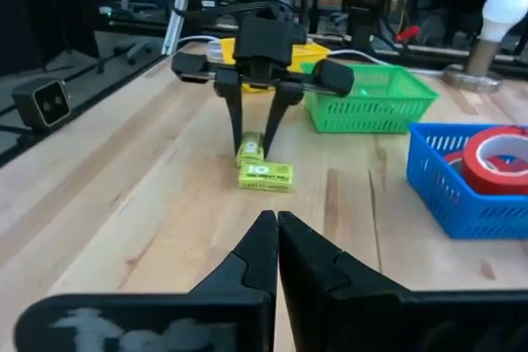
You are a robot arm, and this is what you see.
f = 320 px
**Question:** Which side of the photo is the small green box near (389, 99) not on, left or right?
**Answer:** left

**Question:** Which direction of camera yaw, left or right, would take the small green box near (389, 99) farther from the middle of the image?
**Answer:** left

